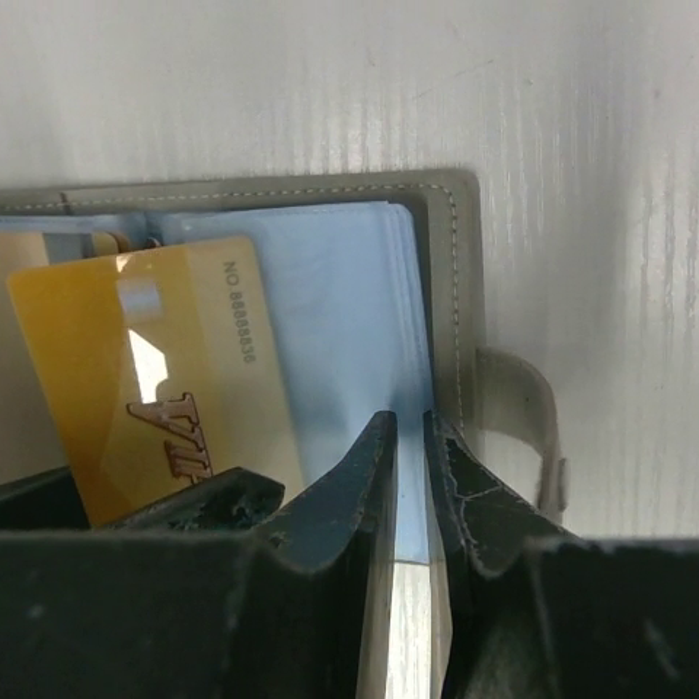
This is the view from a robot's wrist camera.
(1) Does the grey wallet have to move left or right to be centred horizontally in the picture?
Solution: left
(2) quick one: does the gold VIP credit card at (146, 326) move right or left to get to the grey wallet?
Solution: right
